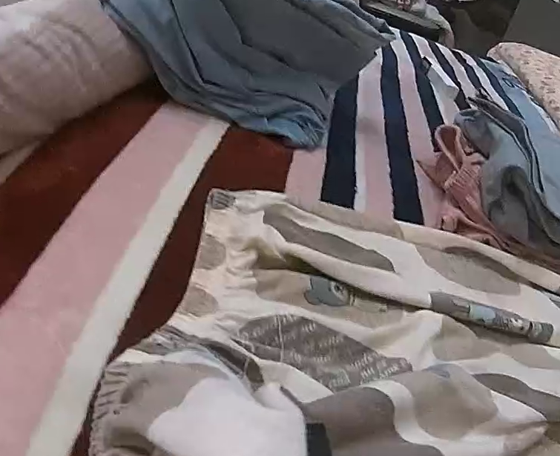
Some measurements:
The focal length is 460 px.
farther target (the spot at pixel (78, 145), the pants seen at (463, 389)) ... The spot at pixel (78, 145).
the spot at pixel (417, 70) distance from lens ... 83.8 cm.
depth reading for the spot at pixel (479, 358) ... 27.2 cm.
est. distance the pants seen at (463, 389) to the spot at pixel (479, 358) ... 7.6 cm.
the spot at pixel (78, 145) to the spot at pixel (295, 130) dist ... 21.3 cm.
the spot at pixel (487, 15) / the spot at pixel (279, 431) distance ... 177.5 cm.
